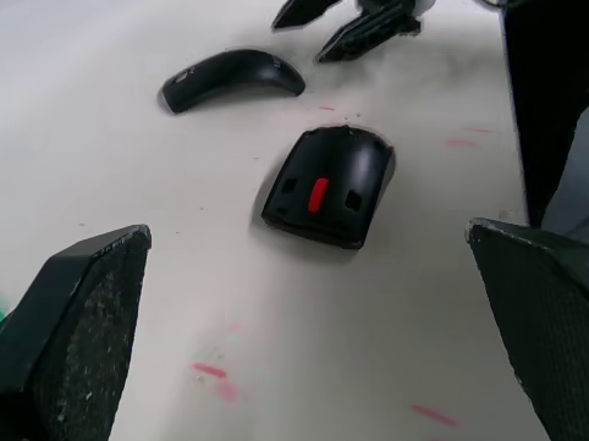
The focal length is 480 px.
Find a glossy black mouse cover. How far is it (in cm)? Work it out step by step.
Position in the image: (335, 172)
Edges: (284, 163), (376, 201)
Size in pixels = sqrt((376 - 284)**2 + (201 - 163)**2) = 100 px
Physical size ~ 5.7 cm
Depth = focal length * physical size / size in pixels = 480 * 5.7 / 100 = 27.4 cm
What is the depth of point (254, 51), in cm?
37.5
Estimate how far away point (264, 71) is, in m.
0.367
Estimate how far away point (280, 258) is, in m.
0.248
